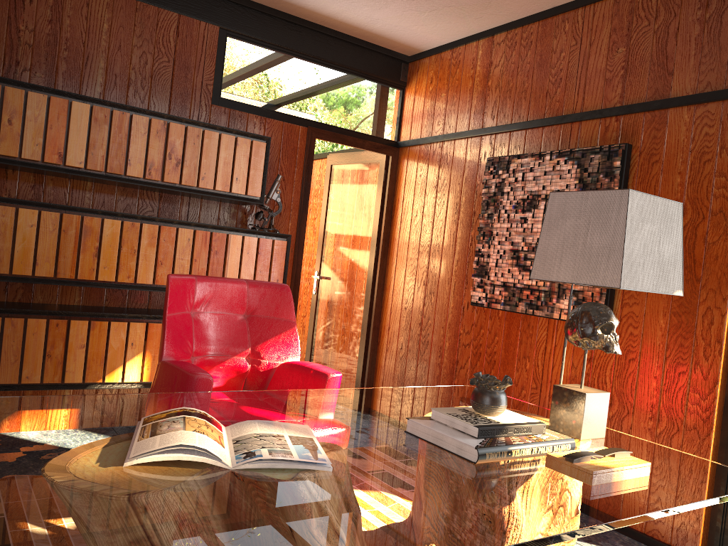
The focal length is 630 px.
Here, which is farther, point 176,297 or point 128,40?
point 128,40

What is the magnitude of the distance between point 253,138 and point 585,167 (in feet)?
5.90

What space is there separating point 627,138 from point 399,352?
2032mm

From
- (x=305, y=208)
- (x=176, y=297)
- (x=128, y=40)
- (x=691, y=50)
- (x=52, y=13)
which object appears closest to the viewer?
(x=176, y=297)

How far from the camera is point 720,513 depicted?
258 cm

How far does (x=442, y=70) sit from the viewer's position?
4.18m

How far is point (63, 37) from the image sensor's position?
3260 mm

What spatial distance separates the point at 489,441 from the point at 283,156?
111 inches

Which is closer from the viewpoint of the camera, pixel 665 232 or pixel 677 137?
pixel 665 232

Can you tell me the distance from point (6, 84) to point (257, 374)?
69.4 inches

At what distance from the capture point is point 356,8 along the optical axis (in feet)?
12.3

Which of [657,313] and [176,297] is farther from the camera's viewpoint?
[657,313]

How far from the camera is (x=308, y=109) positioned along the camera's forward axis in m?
4.11

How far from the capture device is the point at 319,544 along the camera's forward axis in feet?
3.27

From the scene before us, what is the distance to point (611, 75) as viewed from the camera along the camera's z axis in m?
3.11

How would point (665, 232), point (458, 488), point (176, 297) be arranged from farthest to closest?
point (176, 297) → point (665, 232) → point (458, 488)

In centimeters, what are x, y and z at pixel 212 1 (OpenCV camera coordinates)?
(-88, -159, 367)

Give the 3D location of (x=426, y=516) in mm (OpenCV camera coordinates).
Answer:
(116, 447, 1158)

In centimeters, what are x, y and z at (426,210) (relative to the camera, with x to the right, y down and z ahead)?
(41, -42, 420)

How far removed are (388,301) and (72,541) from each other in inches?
142

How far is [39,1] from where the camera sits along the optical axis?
3186 millimetres

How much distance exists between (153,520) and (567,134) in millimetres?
2901

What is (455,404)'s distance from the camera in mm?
2179
